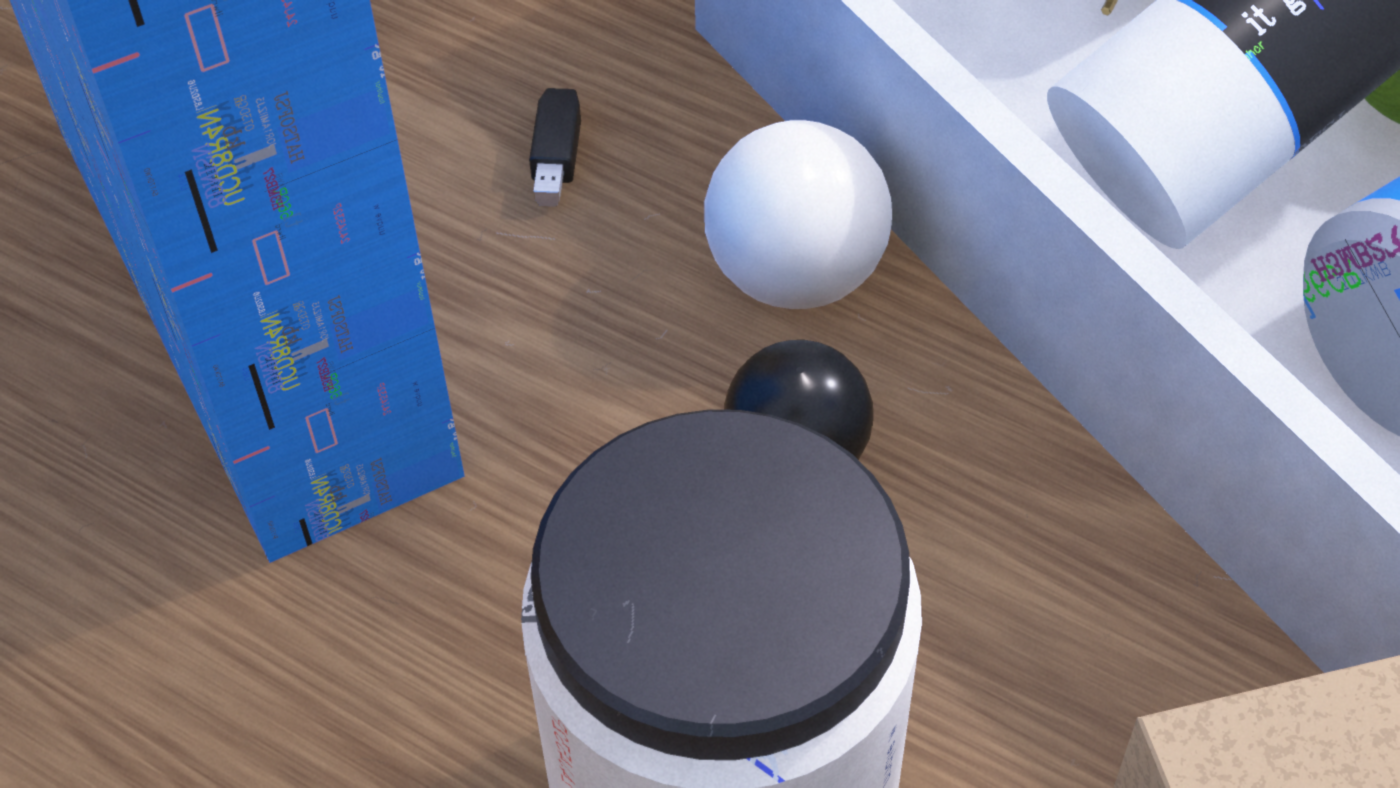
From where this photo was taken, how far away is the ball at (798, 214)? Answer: Roughly 601 mm from the viewpoint.
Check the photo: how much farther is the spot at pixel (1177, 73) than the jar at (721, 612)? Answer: Estimated 134 mm.
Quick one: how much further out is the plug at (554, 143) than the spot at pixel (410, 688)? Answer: Just about 100 mm.
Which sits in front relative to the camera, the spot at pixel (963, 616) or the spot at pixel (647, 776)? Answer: The spot at pixel (647, 776) is nearer.
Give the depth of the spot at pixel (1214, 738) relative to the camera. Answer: Somewhere near 470 mm.
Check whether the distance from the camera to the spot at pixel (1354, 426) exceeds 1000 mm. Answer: no
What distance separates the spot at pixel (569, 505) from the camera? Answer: That's 456 mm.
